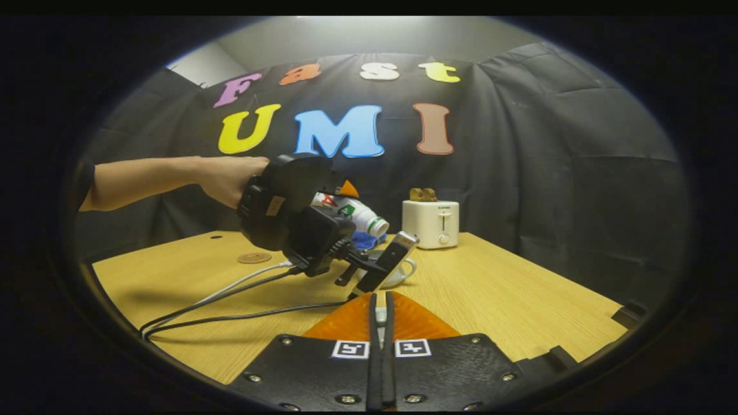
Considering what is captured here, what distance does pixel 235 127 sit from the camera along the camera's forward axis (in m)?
0.687

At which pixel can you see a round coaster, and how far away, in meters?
(254, 257), 0.451 meters

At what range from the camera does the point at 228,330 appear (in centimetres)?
14.1

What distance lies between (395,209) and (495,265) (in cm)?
45.7

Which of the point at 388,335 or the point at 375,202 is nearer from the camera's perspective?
the point at 388,335

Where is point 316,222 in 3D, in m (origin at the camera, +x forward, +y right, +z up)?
(0.201, -0.055, -0.017)

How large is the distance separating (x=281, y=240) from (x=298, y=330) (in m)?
0.129

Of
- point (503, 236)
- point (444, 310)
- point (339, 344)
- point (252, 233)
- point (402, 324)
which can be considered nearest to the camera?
point (339, 344)

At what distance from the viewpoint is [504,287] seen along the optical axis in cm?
25.9

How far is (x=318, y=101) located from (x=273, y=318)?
34.76 inches

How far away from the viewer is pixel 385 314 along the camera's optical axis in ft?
0.326

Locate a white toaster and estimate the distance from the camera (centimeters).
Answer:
(432, 223), 54.2 centimeters

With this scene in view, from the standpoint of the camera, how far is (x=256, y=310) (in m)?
0.210

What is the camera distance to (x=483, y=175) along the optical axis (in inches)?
28.74

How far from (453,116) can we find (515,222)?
593mm

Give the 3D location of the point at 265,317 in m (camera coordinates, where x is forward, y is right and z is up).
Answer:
(0.194, -0.142, -0.164)

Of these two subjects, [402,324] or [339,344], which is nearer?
[339,344]

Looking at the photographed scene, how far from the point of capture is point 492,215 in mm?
702

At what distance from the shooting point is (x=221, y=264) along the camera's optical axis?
1.238 ft
